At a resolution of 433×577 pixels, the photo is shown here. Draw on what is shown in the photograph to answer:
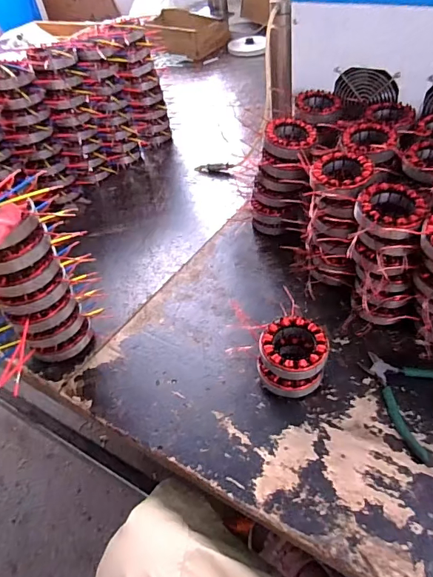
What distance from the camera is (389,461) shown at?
46.5 cm

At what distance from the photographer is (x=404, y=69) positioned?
67.2cm

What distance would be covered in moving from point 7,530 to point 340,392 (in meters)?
0.928

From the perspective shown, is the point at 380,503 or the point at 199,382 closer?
the point at 380,503

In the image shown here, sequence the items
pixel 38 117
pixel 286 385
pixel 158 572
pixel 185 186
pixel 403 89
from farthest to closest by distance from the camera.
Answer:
pixel 185 186, pixel 38 117, pixel 403 89, pixel 286 385, pixel 158 572

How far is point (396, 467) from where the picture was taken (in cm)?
45.8

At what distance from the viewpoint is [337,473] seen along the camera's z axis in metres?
0.461

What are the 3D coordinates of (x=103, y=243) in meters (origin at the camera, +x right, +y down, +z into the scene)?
(-0.212, -0.086, 0.828)

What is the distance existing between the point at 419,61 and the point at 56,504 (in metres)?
1.211

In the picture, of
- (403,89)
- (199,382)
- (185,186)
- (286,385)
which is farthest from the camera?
(185,186)

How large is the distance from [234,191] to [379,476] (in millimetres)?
604

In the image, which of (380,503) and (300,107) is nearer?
(380,503)

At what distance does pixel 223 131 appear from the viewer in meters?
1.104

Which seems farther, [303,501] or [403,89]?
[403,89]

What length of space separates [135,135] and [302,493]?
85.4 cm

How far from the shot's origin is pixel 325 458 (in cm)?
47.6

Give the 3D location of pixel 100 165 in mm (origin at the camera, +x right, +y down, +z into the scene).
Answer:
(-255, -274, 970)

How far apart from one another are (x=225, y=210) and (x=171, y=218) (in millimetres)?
109

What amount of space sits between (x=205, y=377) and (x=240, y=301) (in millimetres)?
146

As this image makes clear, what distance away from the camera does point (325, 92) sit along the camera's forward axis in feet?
2.486

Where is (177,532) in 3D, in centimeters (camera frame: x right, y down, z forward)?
(-4.2, 26.8, 46.0)

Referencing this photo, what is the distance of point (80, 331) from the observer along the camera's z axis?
2.041ft

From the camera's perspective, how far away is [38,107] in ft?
2.642
